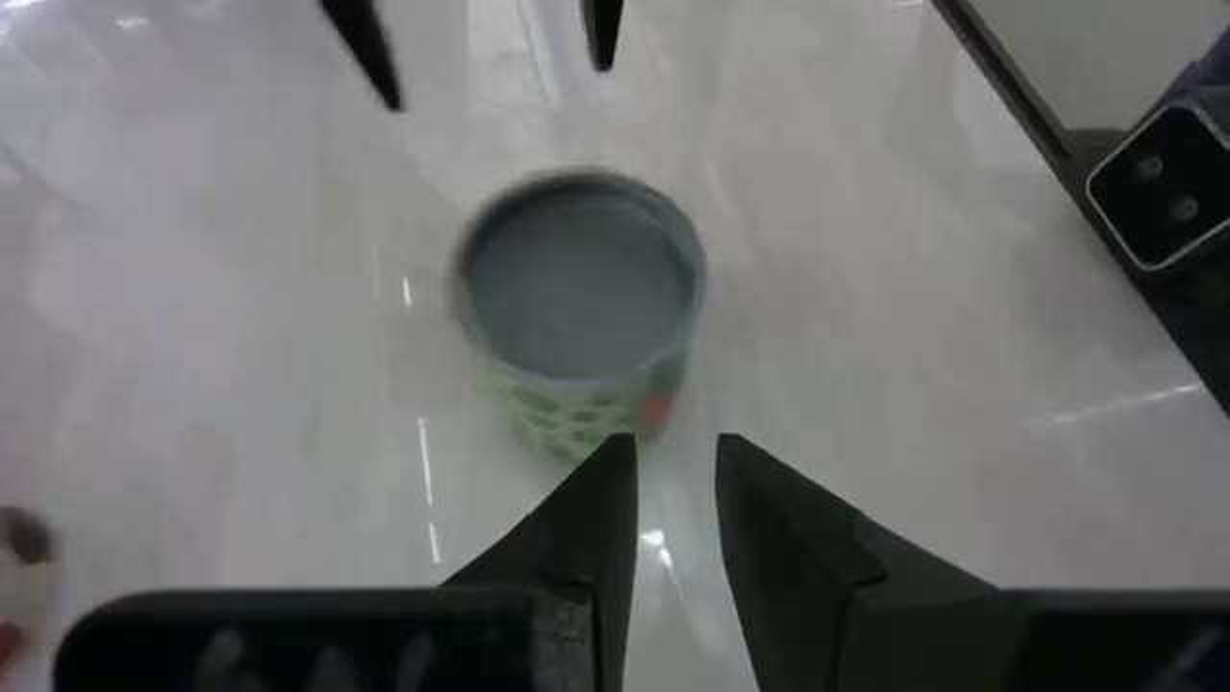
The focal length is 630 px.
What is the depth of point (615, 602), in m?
0.062
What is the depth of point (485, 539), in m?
0.179
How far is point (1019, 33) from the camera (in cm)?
28.1
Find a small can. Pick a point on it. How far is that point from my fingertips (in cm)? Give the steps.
Where the fingertips would meet: at (678, 461), depth ≈ 11.0 cm
Small can: at (579, 262), depth ≈ 15.9 cm
Ahead = object depth - fingertip depth = 15.9 - 11.0 = 4.9 cm
Right of the fingertips ≈ -2.1 cm
Down from the fingertips ≈ -4.2 cm
Straight-line distance = sqrt(ahead^2 + right^2 + down^2) = sqrt(4.9^2 + (-2.1)^2 + (-4.2)^2) = 6.8 cm
